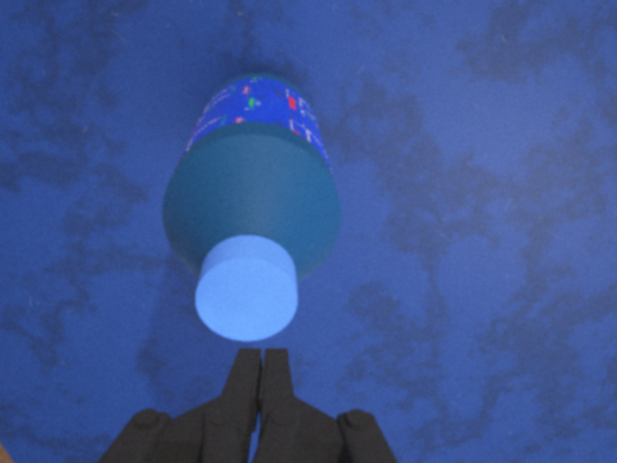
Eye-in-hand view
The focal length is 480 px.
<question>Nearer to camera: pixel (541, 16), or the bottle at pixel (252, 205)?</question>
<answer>It's the bottle at pixel (252, 205).</answer>
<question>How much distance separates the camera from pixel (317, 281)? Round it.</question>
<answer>About 0.35 metres.</answer>
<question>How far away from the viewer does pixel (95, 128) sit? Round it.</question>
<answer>Roughly 0.28 metres from the viewpoint.</answer>
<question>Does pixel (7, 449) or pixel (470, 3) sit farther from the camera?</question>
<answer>Looks like pixel (7, 449).</answer>
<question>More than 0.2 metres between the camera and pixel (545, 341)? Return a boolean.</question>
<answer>True</answer>
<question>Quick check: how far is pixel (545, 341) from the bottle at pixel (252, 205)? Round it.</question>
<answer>0.32 metres or so.</answer>
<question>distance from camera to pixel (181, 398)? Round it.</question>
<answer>Maybe 0.39 metres.</answer>
